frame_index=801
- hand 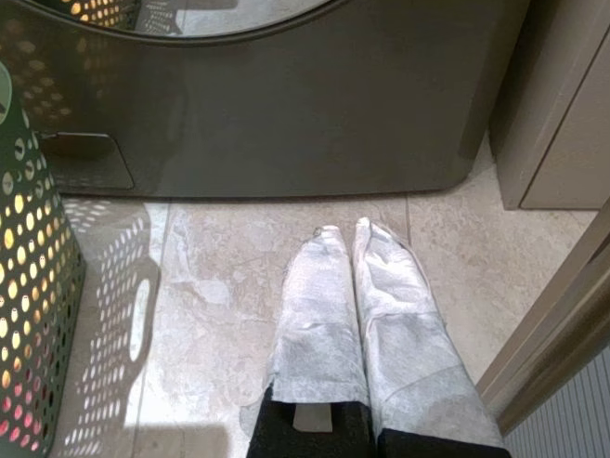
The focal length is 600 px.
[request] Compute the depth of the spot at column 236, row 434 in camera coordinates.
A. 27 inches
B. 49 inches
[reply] A
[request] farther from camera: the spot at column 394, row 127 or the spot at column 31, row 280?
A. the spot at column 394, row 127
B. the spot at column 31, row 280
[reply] A
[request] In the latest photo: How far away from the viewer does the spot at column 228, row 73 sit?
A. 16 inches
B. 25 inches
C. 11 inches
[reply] B
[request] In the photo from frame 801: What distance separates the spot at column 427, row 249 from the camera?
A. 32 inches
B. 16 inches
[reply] A
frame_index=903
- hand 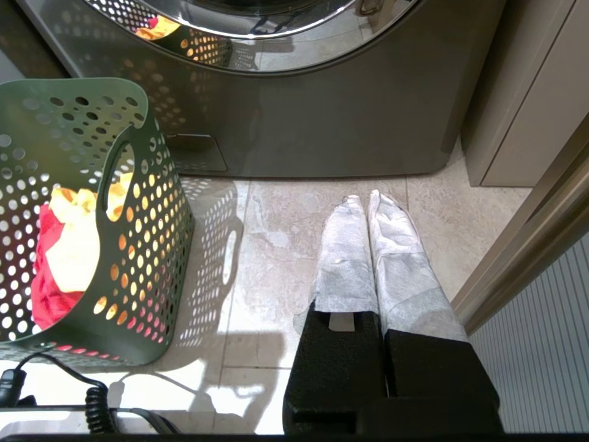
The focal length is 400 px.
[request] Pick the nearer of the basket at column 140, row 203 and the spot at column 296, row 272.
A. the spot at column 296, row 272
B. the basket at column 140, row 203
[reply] B
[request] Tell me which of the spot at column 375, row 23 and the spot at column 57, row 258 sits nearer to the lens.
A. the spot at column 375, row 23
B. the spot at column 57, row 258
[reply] A
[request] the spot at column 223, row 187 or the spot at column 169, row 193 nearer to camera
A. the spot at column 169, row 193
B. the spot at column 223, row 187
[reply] A
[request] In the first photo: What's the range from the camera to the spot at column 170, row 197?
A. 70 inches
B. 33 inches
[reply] B
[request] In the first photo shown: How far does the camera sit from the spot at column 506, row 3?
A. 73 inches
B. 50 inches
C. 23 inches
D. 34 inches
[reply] C
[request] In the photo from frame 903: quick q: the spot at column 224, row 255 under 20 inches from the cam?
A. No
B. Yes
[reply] A
